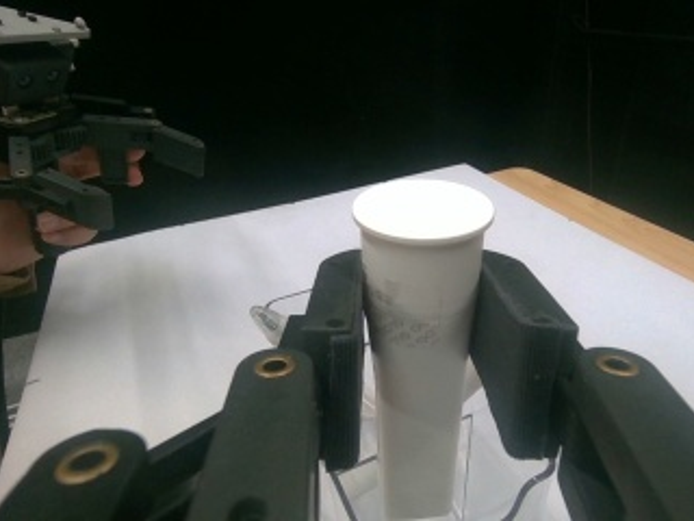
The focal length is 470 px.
The distance from the camera to the spot at (x=276, y=48) comes out to 80.8 cm.
The distance from the spot at (x=517, y=233) to the spot at (x=677, y=202) is 149.4 cm.
The distance of the spot at (x=677, y=192) from the spot at (x=638, y=311) is about 154.1 cm.
Comparing the spot at (x=517, y=233) with the spot at (x=638, y=311), the object at greater depth is the spot at (x=517, y=233).
